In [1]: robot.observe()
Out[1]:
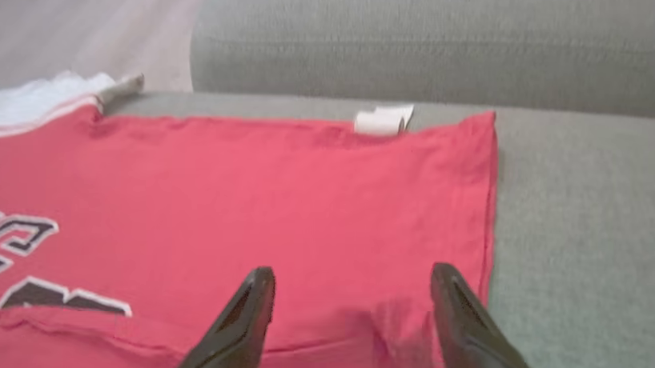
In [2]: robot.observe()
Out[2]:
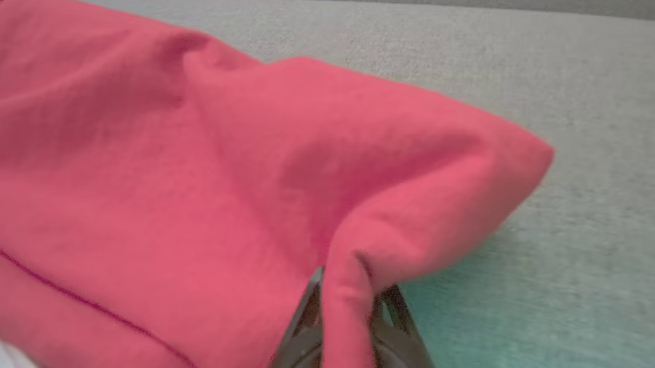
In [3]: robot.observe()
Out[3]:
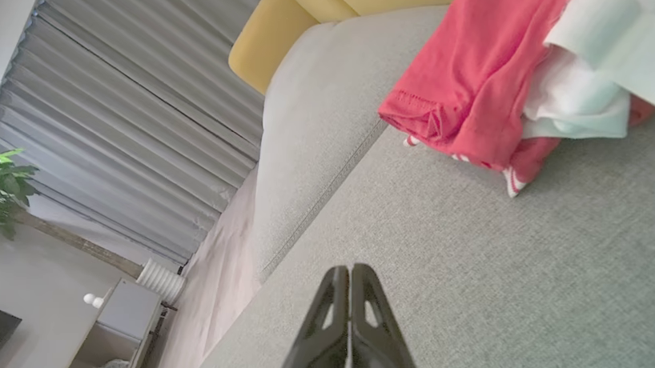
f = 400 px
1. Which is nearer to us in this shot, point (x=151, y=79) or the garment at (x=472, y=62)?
the garment at (x=472, y=62)
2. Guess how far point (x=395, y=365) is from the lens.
6.7 cm
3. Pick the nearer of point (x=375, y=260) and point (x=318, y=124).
point (x=375, y=260)
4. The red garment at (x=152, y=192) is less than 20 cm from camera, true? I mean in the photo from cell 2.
yes
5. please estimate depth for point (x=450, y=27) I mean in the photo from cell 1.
34.9 cm
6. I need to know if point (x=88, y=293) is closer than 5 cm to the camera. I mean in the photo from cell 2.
no
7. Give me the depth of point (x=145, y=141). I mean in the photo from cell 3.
367.7 cm
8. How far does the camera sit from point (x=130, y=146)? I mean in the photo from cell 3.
367.4 cm
